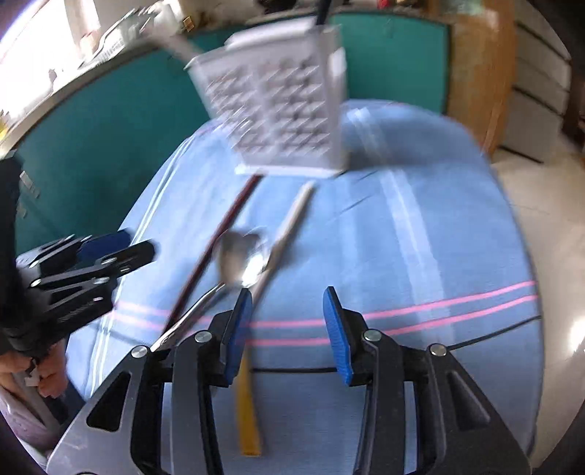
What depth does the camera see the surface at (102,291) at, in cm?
9.4
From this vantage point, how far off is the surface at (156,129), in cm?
64.1
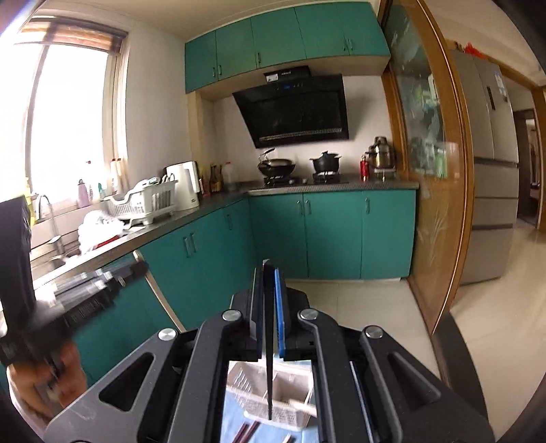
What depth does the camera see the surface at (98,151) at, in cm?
96.0
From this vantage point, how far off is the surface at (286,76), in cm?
145.0
